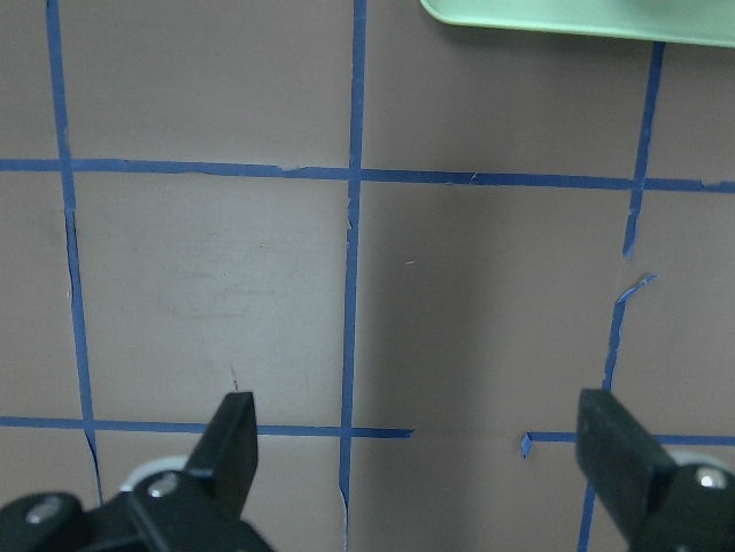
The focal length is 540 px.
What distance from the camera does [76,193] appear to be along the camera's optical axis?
445mm

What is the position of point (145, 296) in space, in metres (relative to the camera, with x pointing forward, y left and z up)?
(0.464, 0.200, -0.019)

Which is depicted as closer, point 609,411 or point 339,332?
point 609,411

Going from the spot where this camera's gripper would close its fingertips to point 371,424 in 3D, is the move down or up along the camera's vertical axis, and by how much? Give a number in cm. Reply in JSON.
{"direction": "down", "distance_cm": 10.1}

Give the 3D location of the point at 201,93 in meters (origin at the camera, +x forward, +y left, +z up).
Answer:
(0.429, 0.140, 0.144)

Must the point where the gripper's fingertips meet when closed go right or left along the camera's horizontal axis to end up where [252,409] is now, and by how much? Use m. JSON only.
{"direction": "left", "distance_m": 0.044}

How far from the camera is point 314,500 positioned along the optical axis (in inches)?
20.37

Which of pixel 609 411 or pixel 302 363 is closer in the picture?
pixel 609 411

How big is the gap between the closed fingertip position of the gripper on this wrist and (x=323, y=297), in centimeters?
31.4

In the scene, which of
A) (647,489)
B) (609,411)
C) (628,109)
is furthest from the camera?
(628,109)

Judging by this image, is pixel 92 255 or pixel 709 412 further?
pixel 709 412

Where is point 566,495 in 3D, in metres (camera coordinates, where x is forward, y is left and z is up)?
(0.519, -0.184, -0.214)

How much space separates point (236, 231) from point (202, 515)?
1.253ft

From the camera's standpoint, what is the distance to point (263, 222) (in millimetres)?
451

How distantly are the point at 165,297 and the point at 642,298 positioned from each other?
1.369 feet

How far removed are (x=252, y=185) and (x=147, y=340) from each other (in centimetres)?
16.8

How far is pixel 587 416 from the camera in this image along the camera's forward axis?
0.138 metres

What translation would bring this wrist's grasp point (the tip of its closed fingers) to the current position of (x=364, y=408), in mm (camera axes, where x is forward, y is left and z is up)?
(335, 23, -85)

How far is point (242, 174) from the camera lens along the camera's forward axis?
0.442m

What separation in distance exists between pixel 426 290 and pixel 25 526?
39.5 centimetres

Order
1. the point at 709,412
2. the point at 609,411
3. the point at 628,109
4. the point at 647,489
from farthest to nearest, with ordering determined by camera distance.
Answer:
the point at 709,412 → the point at 628,109 → the point at 609,411 → the point at 647,489

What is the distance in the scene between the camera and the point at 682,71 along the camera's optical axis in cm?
43.0

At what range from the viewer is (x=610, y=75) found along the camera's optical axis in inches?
16.93

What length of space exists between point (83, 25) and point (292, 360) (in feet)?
1.041

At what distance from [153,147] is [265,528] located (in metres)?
0.369

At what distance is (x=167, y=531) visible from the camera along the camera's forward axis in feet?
0.276

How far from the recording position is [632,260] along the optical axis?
0.466 metres
